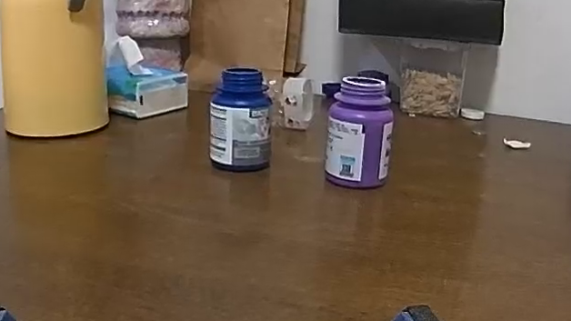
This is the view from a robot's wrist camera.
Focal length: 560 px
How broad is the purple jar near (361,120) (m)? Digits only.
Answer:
0.059
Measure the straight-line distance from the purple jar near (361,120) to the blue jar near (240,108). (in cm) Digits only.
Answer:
11.8
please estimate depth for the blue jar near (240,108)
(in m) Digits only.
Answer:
0.542
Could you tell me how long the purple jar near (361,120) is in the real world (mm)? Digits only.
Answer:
102
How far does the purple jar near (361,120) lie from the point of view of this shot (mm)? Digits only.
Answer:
497
